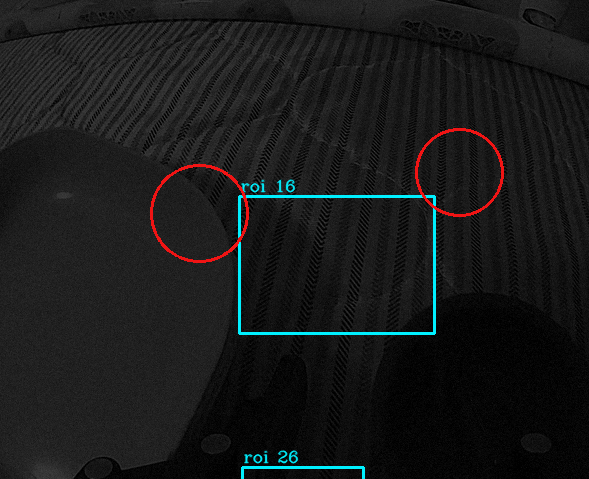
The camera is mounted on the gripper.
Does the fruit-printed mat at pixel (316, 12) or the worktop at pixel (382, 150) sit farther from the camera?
the fruit-printed mat
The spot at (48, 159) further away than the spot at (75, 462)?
yes
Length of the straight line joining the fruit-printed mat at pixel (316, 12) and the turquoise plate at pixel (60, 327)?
About 22.2 cm apart.
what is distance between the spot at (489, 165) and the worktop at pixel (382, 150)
~5.3 cm
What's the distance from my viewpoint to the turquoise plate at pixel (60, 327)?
Roughly 13.0 cm from the viewpoint.
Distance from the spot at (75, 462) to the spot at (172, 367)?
Roughly 5.2 cm in a straight line.
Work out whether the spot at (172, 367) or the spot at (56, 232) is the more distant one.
The spot at (56, 232) is further.
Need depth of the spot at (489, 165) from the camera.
Maybe 17.7 cm.
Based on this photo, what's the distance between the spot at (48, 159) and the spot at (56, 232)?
~3.1 cm
